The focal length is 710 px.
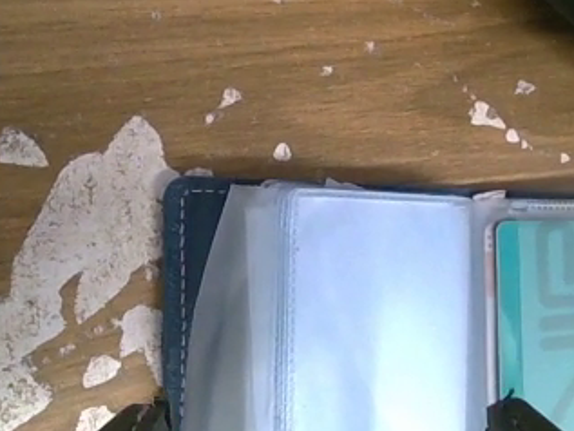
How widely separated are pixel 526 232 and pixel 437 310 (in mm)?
38

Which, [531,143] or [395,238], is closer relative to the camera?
[395,238]

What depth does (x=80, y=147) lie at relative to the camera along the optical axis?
0.15 m

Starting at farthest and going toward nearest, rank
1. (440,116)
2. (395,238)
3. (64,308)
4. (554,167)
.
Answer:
(554,167), (440,116), (395,238), (64,308)

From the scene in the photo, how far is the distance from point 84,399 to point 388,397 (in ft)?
0.22

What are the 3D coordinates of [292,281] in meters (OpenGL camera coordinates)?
(0.001, -0.014, -0.153)

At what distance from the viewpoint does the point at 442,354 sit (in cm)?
17.5

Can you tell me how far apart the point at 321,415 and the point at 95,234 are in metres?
0.06

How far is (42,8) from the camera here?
0.472 ft

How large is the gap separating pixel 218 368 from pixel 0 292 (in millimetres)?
45

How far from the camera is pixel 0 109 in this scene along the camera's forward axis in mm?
140

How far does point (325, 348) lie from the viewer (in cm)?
15.6

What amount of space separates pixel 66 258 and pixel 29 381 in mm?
25

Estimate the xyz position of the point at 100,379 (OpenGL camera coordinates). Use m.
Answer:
(-0.038, -0.033, -0.148)

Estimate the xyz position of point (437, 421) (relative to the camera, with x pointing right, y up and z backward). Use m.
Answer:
(0.037, -0.050, -0.174)

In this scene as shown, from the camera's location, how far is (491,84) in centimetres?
20.3

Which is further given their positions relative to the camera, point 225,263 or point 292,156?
point 292,156

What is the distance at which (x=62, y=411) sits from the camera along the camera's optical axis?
14.5cm

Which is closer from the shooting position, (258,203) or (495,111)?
(258,203)

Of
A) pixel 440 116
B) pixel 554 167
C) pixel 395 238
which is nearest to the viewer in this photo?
pixel 395 238

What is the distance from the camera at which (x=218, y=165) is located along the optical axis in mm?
161

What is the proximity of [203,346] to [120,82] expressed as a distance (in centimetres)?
5.8

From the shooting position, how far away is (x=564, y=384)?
0.19 metres
